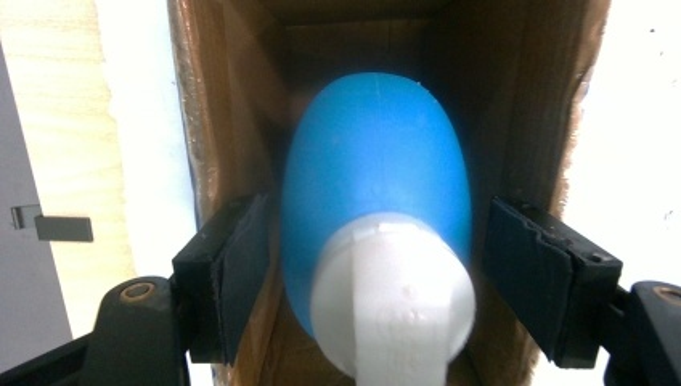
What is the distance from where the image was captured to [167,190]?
26.6 cm

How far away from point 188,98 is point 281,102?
11.7 cm

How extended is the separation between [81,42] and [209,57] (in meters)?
0.23

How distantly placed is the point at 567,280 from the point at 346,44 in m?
0.21

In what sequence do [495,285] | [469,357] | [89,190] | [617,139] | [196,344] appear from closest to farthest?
[196,344] → [495,285] → [469,357] → [617,139] → [89,190]

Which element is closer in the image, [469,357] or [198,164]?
[198,164]

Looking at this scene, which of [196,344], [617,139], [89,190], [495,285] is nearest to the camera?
[196,344]

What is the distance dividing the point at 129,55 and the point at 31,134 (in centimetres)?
10.6

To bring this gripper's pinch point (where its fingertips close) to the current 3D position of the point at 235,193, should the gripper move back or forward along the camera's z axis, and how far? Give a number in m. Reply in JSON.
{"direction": "back", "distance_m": 0.021}

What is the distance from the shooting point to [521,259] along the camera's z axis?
0.08 m

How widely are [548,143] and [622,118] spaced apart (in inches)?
8.45

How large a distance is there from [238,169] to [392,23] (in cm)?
17.2

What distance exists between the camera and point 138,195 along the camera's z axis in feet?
0.88

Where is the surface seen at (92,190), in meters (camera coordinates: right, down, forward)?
(-0.198, -0.002, 0.276)

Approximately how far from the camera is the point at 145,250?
27.9 cm

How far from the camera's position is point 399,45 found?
0.23 m

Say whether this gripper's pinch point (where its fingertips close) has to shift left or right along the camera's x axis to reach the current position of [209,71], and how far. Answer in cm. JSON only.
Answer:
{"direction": "left", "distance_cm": 4.4}

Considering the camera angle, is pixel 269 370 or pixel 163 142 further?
pixel 163 142

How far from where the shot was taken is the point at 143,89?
0.25m

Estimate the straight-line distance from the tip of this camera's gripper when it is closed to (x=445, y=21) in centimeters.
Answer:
12.7

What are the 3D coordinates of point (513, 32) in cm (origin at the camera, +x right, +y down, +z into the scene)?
(5.5, -5.1, 11.0)

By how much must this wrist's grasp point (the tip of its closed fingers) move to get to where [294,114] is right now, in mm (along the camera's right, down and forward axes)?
(-42, -62, 130)

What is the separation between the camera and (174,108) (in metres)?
0.25

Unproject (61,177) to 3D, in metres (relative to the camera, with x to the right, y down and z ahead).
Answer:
(-0.221, -0.012, 0.274)

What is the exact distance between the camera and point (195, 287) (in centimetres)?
6.5

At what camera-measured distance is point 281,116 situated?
0.20 meters
